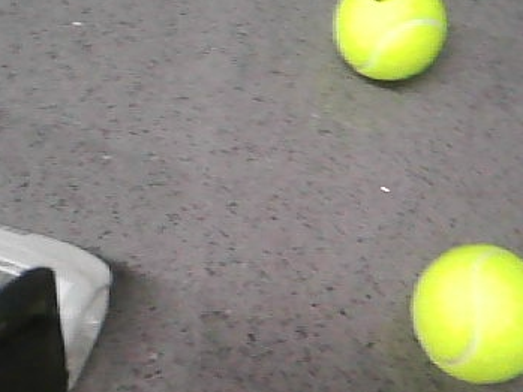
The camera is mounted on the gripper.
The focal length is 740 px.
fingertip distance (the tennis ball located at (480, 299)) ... 251 mm
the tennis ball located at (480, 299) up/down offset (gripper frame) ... down by 135 mm
